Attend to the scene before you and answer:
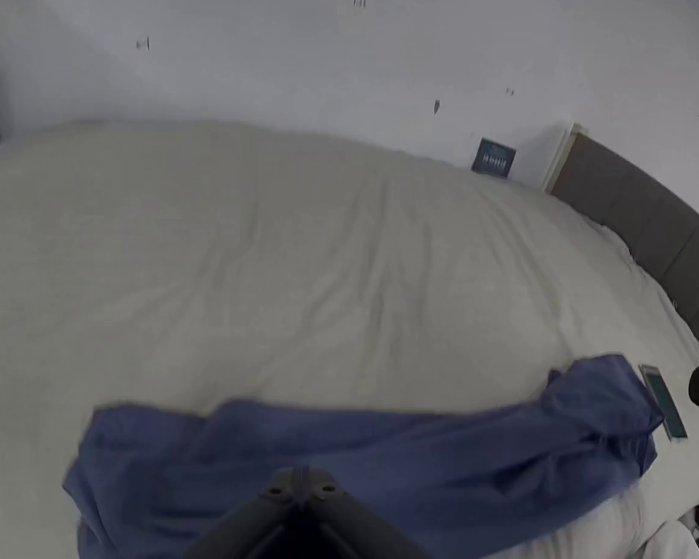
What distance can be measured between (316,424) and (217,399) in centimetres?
8.5

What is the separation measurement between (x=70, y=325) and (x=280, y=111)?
0.976 m

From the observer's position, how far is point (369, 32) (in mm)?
941

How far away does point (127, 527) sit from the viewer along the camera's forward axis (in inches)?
5.71

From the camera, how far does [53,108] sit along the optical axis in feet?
2.632

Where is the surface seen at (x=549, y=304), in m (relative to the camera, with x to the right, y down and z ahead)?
(0.346, 0.033, 0.539)

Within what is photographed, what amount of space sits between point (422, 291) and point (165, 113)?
1.009 metres

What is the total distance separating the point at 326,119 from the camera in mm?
1085

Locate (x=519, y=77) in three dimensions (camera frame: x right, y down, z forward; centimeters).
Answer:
(65.4, -76.9, 108.6)

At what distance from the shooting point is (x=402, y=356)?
35.5 centimetres

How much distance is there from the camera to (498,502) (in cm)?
23.4

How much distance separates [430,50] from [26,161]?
121.0cm

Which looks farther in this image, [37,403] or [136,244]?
[136,244]

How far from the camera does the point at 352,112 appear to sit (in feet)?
3.583

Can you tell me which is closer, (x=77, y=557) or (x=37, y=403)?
(x=77, y=557)

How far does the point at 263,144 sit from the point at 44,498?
833 mm

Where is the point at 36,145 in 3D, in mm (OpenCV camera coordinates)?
(-795, -398, 614)

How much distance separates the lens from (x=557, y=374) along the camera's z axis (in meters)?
0.404

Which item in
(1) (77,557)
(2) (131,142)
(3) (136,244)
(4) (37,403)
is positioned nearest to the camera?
(1) (77,557)

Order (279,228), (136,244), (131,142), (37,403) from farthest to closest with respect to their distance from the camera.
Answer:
1. (131,142)
2. (279,228)
3. (136,244)
4. (37,403)

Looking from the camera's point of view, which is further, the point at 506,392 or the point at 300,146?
the point at 300,146

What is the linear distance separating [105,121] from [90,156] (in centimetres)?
36.2

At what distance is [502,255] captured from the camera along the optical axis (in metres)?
0.626
